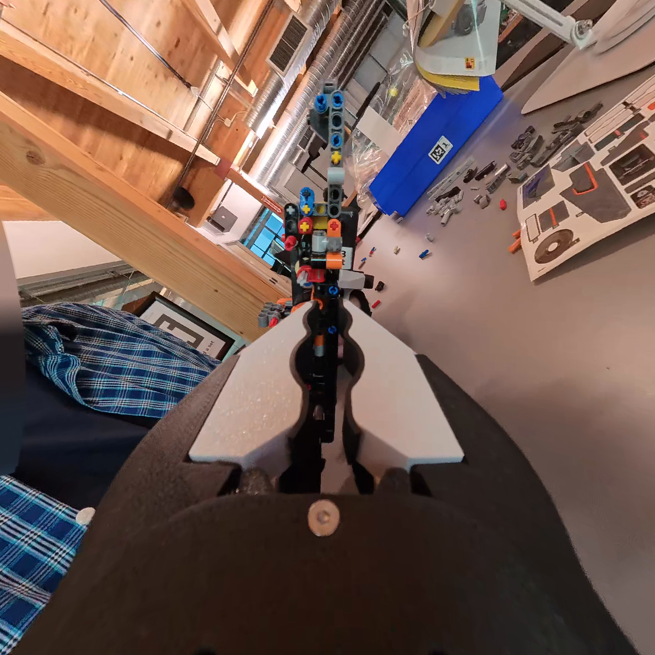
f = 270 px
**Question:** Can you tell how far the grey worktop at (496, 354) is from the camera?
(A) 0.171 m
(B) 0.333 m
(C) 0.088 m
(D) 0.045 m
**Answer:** A

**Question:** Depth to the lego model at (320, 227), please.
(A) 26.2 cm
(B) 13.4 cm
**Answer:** B

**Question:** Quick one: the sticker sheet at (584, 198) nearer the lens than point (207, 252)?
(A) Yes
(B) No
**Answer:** A

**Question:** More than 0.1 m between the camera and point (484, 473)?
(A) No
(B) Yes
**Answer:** A

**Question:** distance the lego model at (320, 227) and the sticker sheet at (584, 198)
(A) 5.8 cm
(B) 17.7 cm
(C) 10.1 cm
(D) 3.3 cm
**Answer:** B

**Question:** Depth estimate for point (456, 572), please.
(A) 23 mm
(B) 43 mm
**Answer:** B

